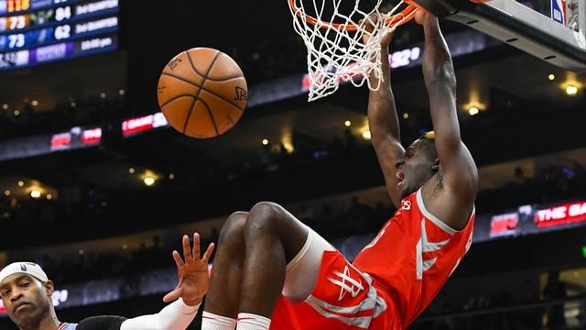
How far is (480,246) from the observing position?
17.5 meters

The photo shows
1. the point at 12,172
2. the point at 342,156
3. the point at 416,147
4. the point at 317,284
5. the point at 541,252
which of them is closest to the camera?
the point at 317,284

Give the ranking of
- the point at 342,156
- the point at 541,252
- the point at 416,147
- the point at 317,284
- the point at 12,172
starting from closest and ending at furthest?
the point at 317,284
the point at 416,147
the point at 541,252
the point at 342,156
the point at 12,172

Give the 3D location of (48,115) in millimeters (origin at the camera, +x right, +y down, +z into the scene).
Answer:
(-5978, -1200, 24156)

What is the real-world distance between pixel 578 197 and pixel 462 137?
2873 millimetres

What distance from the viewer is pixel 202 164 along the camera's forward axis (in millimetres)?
25172

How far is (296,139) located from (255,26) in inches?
122

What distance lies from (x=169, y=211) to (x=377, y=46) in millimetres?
17771

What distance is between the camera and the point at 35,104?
27.1 m

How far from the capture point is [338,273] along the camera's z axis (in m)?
3.76

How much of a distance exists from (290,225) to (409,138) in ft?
51.1

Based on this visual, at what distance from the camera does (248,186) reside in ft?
68.7

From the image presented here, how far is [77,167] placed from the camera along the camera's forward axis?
2464 cm

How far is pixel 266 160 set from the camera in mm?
21891

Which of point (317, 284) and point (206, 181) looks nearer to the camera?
point (317, 284)

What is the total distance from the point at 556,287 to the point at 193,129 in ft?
37.6

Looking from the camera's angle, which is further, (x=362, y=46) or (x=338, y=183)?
(x=338, y=183)

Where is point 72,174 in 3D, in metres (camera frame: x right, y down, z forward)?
(-5.79, 0.25, 25.94)

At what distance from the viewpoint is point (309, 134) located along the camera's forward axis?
938 inches

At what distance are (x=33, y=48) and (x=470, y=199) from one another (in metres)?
15.1

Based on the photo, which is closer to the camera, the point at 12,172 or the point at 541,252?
the point at 541,252

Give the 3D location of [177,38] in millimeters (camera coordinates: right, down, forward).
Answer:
(-2924, -3201, 24891)

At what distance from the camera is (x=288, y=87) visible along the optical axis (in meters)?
20.7
